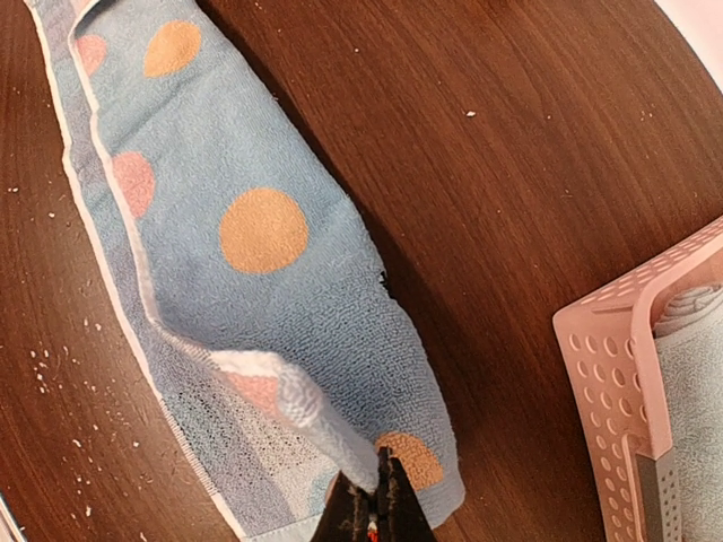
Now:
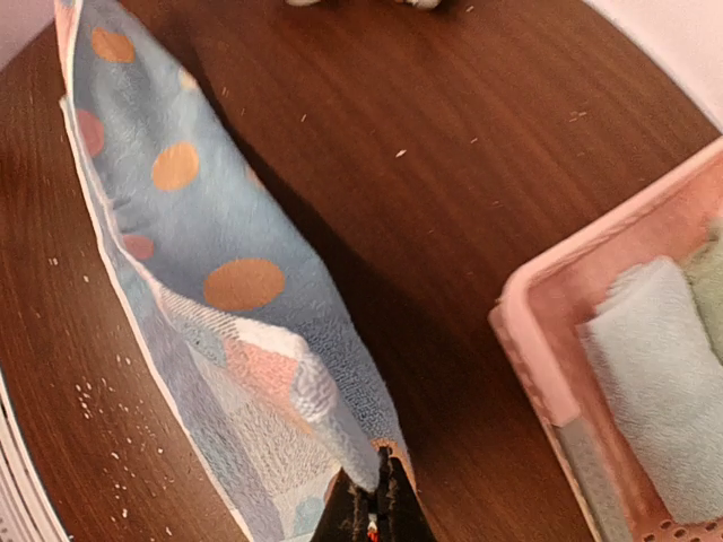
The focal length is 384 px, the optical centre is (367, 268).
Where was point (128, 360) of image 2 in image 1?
[98, 326]
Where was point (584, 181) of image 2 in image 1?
[648, 186]
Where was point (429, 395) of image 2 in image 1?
[478, 402]
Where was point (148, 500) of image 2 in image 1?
[118, 500]
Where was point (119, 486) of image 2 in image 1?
[81, 479]
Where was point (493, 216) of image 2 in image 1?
[563, 205]
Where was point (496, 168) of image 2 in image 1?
[569, 153]
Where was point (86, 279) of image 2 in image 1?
[51, 214]
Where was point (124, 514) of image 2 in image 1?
[88, 512]
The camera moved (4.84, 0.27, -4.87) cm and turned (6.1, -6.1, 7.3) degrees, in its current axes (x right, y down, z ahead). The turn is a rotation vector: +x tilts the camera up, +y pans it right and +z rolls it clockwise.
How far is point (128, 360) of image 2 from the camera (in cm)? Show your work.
In image 1: (98, 326)
Lens distortion: too large to triangulate
Estimated depth ≈ 23.5 cm
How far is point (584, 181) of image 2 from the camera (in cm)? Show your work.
In image 1: (648, 186)
Lens distortion: too large to triangulate
Estimated depth ≈ 24.0 cm
